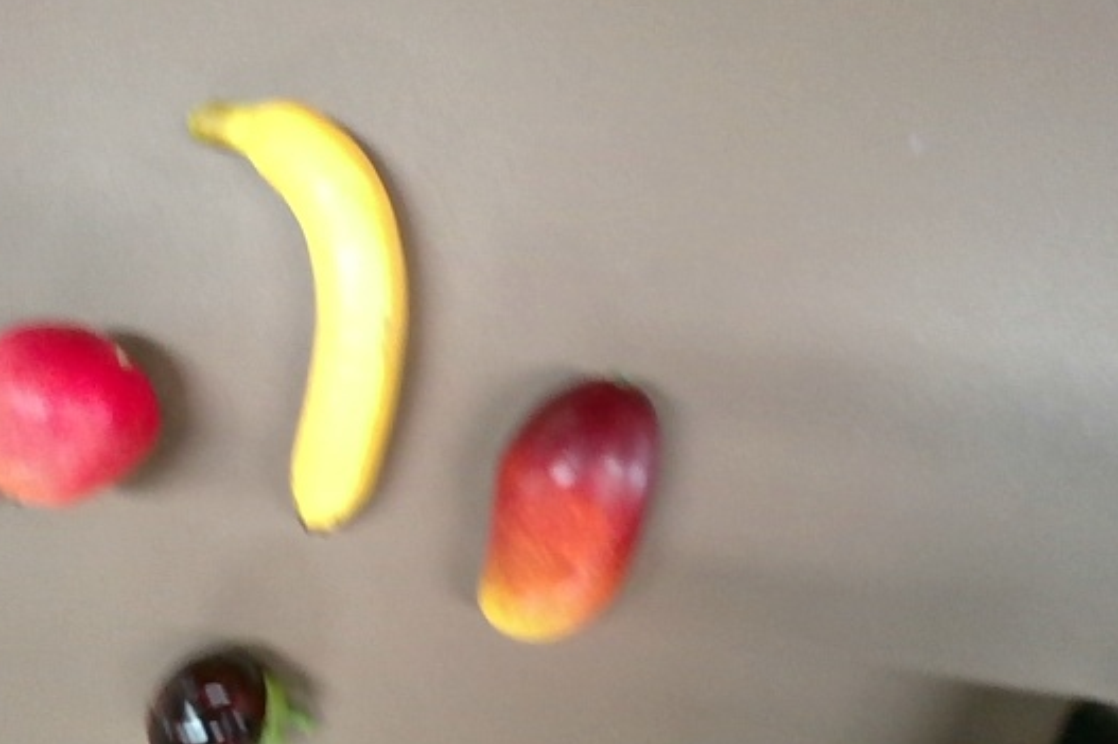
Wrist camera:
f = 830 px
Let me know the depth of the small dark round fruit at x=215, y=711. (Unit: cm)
From the viewpoint of this photo, the small dark round fruit at x=215, y=711 is 37.6 centimeters away.
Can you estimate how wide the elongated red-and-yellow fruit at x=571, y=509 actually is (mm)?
The true width of the elongated red-and-yellow fruit at x=571, y=509 is 64 millimeters.
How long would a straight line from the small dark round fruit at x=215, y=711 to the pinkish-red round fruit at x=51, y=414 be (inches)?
The Euclidean distance from the small dark round fruit at x=215, y=711 to the pinkish-red round fruit at x=51, y=414 measures 5.8 inches.
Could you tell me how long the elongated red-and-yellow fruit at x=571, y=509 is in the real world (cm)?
The length of the elongated red-and-yellow fruit at x=571, y=509 is about 11.4 centimeters.
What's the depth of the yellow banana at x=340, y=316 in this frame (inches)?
From where the picture was taken, the yellow banana at x=340, y=316 is about 13.5 inches away.
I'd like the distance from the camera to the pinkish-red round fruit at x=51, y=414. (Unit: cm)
In camera coordinates, the pinkish-red round fruit at x=51, y=414 has a depth of 33.4 centimeters.
